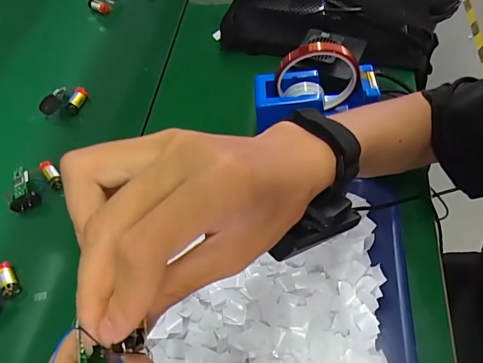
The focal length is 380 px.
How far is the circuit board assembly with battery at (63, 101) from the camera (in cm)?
51.1
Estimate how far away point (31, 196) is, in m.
0.44
